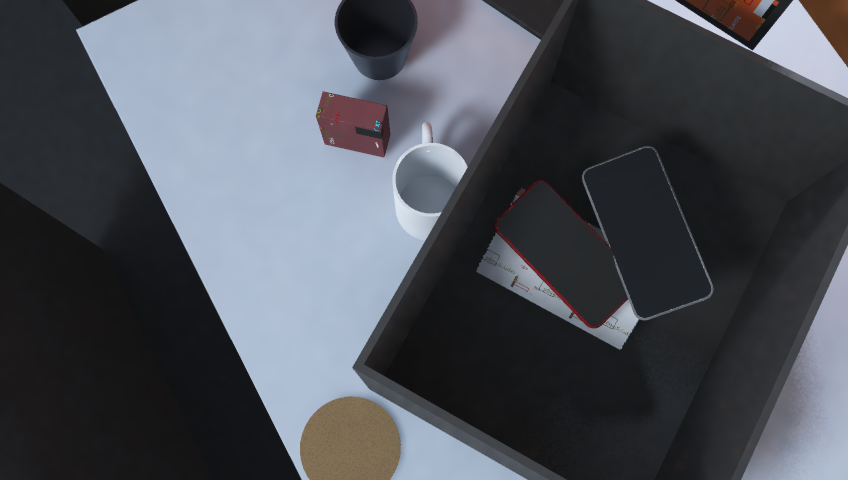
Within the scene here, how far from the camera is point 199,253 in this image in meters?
0.93

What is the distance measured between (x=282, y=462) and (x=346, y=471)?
691mm

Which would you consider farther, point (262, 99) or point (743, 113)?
point (262, 99)

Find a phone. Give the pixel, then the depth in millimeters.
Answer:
(647, 233), 834 millimeters

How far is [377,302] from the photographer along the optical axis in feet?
3.00

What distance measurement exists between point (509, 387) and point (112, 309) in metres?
0.83

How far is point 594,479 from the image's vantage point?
0.87 m

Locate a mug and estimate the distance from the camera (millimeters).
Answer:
(425, 183), 942 millimeters

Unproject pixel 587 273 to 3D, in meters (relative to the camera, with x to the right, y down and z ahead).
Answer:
(0.157, 0.032, 0.835)

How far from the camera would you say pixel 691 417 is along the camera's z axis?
0.85m

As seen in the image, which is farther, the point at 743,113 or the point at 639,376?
the point at 639,376

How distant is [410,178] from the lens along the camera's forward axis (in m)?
0.93

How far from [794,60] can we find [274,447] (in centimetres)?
104.0

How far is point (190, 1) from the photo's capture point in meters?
1.00

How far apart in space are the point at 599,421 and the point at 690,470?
12.8 cm

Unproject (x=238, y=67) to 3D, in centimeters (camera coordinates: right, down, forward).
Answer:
(-20.9, -19.5, 98.0)

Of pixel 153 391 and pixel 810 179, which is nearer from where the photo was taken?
pixel 810 179

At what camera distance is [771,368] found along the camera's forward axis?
70.2cm

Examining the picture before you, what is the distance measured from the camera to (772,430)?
882 millimetres
